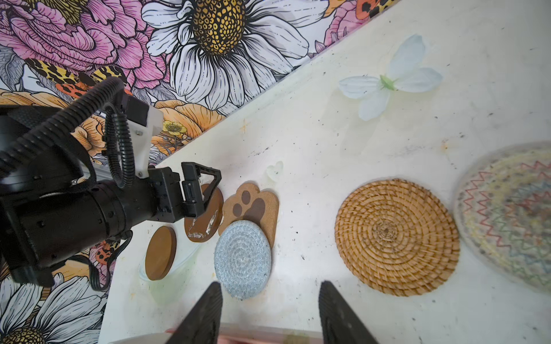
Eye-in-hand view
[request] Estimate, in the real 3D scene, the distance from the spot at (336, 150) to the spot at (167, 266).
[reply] 39.2cm
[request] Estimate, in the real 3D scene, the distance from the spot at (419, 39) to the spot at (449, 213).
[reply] 20.3cm
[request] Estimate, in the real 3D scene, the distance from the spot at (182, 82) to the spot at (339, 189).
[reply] 36.6cm
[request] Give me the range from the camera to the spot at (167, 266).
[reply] 40.1cm
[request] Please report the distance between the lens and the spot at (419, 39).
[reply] 23.9cm
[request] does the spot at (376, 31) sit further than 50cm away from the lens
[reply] no
